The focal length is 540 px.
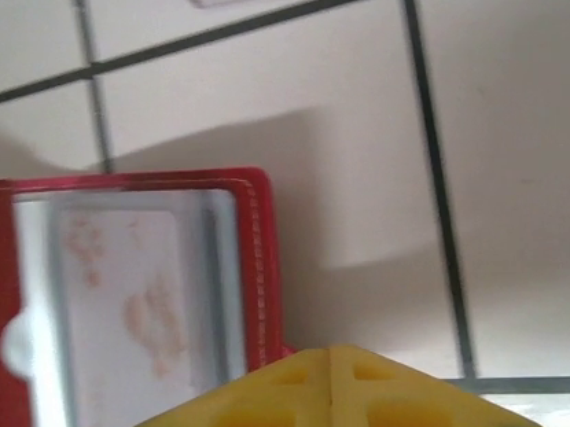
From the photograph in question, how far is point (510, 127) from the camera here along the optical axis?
12.0cm

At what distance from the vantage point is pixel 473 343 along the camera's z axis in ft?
0.427

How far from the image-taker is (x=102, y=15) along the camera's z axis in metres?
0.165

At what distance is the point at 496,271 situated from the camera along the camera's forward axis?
0.413 feet

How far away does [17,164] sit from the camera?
0.187 m

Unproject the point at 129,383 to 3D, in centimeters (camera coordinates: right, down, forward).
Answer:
(-4.1, 4.5, 14.8)

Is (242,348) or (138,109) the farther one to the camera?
(138,109)

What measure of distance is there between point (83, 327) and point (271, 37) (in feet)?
0.312

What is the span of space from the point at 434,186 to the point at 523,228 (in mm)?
23

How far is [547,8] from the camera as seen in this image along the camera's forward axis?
11.4 cm

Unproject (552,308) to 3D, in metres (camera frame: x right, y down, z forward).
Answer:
(0.061, 0.022, 0.122)

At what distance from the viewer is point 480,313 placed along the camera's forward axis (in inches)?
5.06

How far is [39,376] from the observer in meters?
0.167

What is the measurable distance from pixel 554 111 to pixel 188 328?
99 mm

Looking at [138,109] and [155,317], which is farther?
[138,109]

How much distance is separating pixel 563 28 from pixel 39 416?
17.6 cm

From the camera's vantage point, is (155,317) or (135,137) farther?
(135,137)

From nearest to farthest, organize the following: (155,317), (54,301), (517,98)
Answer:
(517,98), (155,317), (54,301)

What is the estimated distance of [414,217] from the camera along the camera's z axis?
0.132 meters

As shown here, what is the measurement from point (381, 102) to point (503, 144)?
31 millimetres

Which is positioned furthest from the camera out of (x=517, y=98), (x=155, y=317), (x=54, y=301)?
(x=54, y=301)

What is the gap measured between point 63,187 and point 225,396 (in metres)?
0.104

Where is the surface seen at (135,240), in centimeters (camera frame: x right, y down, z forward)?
(-3.7, 0.7, 13.9)
